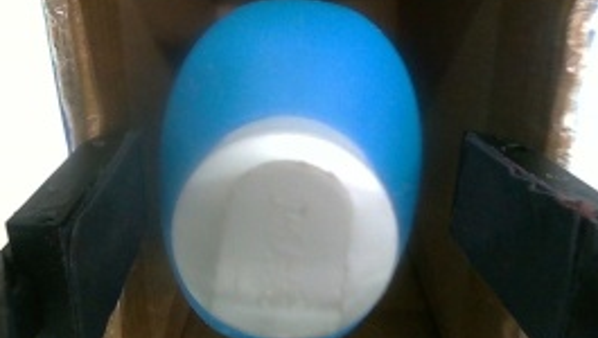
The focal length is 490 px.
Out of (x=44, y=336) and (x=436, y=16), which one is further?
(x=436, y=16)

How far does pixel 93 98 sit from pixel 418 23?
0.485 feet

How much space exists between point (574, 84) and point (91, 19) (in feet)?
0.33

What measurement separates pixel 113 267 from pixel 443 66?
12.7cm

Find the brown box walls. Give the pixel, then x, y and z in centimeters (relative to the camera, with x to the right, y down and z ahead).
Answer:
(109, 5), at (-4.6, -4.0, 11.3)

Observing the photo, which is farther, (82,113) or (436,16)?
(436,16)

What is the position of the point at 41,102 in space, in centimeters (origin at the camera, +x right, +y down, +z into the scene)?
(-15.5, -4.0, 27.9)

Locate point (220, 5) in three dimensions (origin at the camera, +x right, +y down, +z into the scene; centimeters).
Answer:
(-4.0, -8.2, 23.7)

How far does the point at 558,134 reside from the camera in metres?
0.09

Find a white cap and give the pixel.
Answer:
(285,230)

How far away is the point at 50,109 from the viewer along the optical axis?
0.922 feet

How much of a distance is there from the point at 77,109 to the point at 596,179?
27.3 cm

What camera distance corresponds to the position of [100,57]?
0.11 m

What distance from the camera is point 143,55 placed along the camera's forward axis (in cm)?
13.8

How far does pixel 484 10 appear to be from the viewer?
0.13 meters

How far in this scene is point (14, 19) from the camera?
0.26m

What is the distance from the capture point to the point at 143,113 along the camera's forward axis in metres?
0.13

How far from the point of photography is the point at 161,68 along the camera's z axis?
154mm

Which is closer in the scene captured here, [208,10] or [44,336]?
[44,336]
